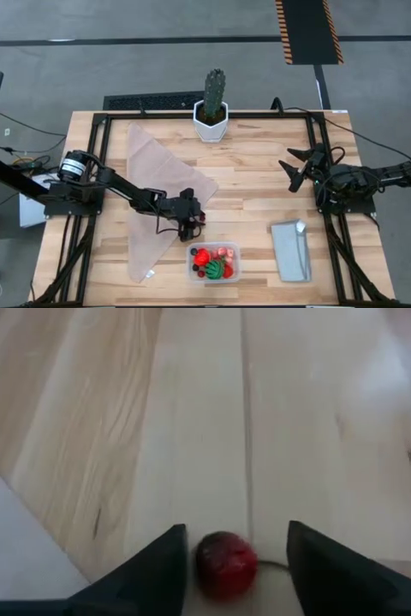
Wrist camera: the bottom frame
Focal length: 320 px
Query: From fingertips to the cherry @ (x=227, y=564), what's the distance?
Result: 1.7 cm.
